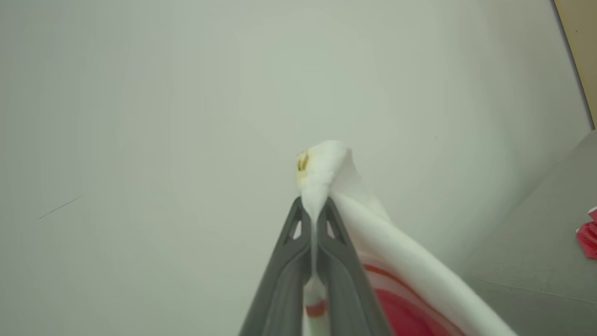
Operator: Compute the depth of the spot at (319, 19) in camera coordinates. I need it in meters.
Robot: 0.744
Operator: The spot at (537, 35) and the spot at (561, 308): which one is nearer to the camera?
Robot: spot at (561, 308)
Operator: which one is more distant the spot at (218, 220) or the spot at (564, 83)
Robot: spot at (564, 83)
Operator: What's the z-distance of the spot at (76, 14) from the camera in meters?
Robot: 0.536
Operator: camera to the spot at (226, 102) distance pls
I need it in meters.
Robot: 0.633
